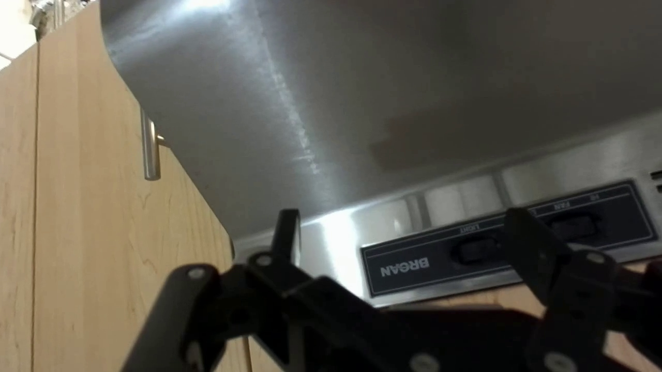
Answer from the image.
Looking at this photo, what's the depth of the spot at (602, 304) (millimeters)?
89 mm
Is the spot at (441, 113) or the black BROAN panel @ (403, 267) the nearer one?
the spot at (441, 113)
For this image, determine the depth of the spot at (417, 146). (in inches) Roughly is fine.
8 in
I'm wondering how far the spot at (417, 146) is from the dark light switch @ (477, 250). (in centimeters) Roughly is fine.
7 cm
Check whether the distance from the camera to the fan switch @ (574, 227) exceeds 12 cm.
yes
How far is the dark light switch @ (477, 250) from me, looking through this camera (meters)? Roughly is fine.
0.21 m
